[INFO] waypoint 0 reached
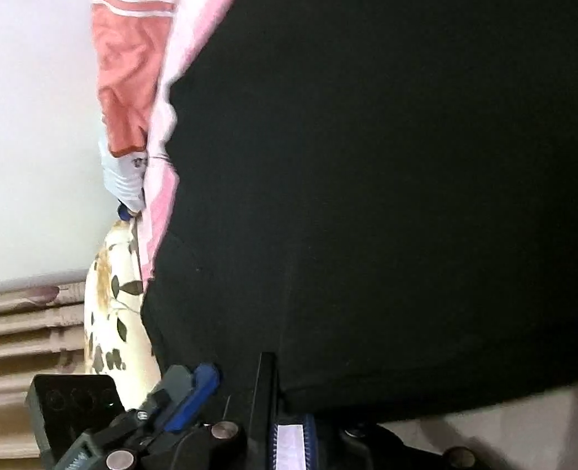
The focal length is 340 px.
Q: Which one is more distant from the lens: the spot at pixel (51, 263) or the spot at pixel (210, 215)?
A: The spot at pixel (51, 263).
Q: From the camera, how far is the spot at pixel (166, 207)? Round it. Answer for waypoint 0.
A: 17 in.
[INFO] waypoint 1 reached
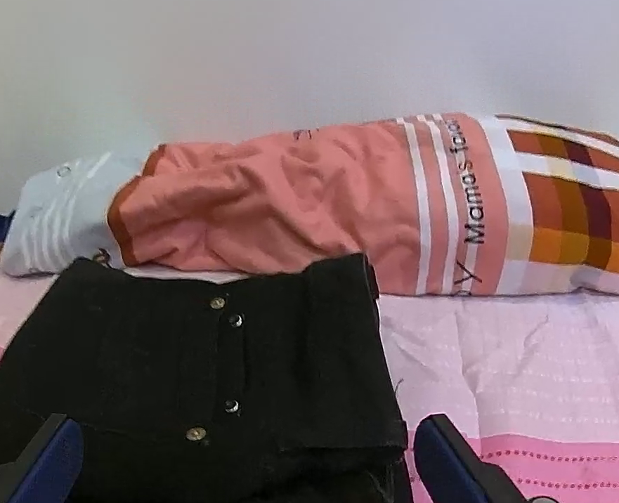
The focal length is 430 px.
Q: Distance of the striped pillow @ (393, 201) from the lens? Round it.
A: 14 in.
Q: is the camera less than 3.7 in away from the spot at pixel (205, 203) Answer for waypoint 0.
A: Nope.
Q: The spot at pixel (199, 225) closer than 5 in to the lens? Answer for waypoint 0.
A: Nope.
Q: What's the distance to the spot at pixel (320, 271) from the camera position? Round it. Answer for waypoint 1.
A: 11 in.
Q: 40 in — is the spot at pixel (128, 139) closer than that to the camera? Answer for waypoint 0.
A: Yep.
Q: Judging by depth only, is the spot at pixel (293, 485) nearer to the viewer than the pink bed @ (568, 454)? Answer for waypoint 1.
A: Yep.
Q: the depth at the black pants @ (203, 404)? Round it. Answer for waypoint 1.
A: 8 in.
